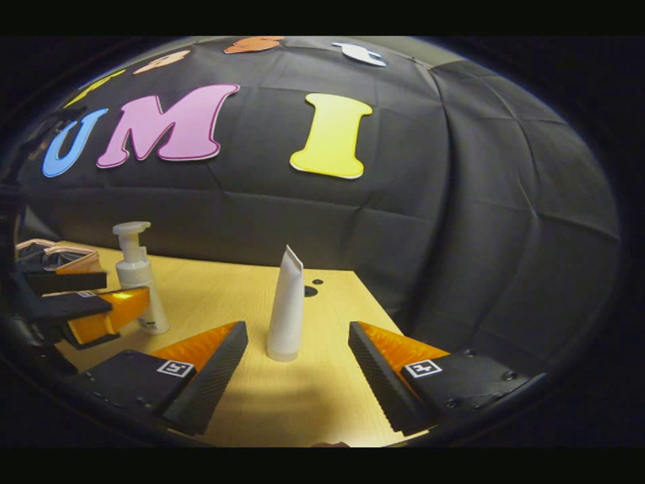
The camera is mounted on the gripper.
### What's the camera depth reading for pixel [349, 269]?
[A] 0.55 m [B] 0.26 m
[A] 0.55 m

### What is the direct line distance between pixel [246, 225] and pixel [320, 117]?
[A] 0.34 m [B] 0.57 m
[A] 0.34 m

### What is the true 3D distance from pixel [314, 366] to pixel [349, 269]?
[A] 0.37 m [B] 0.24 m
[A] 0.37 m

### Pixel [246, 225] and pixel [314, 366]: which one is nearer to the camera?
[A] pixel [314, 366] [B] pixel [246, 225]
[A] pixel [314, 366]

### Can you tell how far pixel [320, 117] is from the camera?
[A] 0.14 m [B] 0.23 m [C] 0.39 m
[C] 0.39 m

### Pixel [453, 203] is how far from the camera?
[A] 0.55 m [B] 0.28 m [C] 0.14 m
[A] 0.55 m

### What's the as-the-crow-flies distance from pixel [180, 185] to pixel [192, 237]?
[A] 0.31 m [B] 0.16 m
[B] 0.16 m

